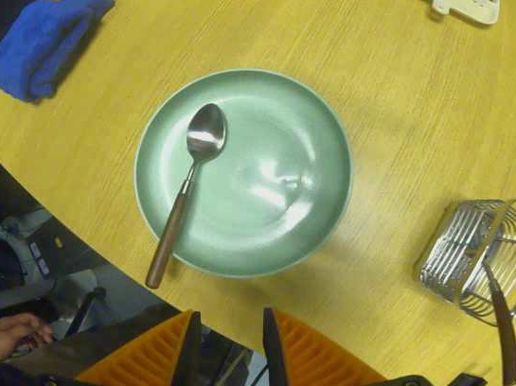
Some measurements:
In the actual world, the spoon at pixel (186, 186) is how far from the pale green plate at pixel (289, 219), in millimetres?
Approximately 102 millimetres

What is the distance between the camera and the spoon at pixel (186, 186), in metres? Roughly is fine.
Approximately 0.29 metres

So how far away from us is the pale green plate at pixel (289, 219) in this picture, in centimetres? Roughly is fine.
Approximately 28 centimetres

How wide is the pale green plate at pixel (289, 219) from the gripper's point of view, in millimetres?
Approximately 205 millimetres

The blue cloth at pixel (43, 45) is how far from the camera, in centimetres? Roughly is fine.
Approximately 29 centimetres

